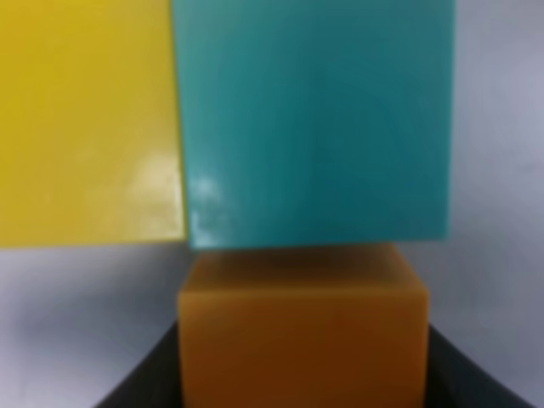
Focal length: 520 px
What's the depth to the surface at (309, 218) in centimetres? 7.7cm
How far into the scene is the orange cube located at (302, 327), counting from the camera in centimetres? 8.5cm
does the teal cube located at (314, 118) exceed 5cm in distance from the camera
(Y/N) Y
